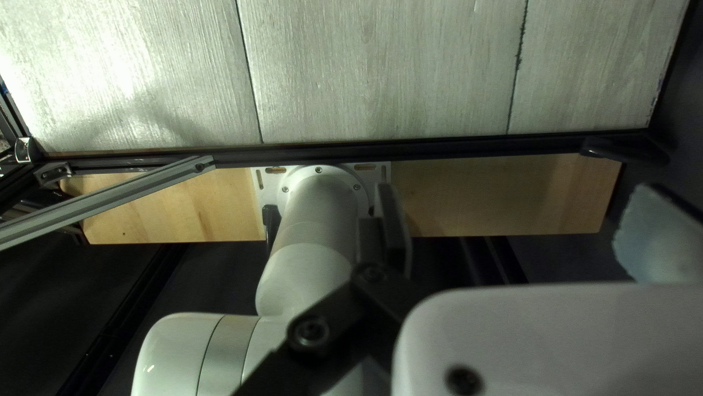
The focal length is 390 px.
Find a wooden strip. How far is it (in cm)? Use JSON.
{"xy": [597, 41], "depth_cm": 41.5}
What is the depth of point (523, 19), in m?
0.410
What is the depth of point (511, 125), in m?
0.470
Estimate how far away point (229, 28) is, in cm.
43.5
